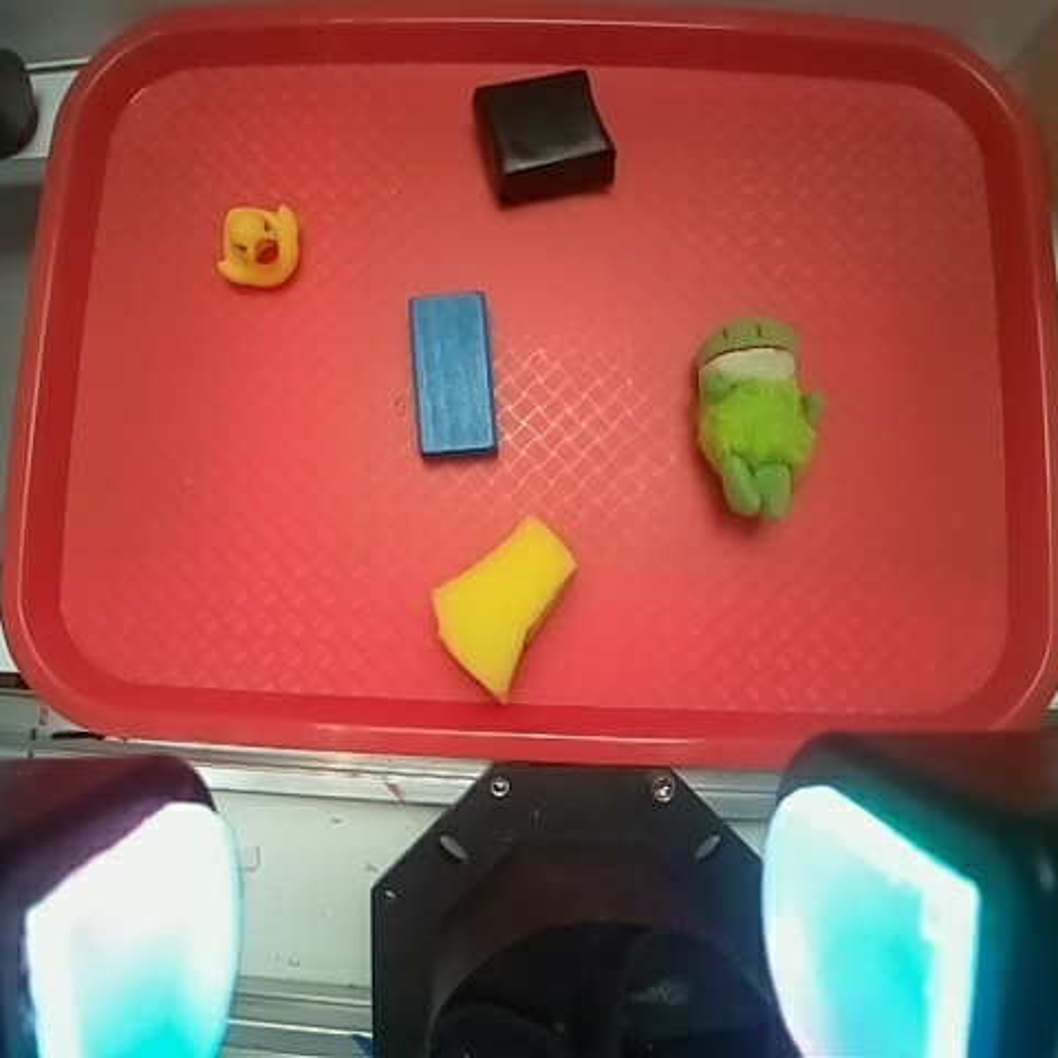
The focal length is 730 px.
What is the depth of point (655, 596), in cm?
28.1
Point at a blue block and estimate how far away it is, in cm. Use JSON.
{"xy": [455, 375], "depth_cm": 28.2}
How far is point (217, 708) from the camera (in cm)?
27.5
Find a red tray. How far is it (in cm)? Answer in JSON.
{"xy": [534, 660], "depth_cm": 28.0}
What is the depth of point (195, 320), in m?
0.301
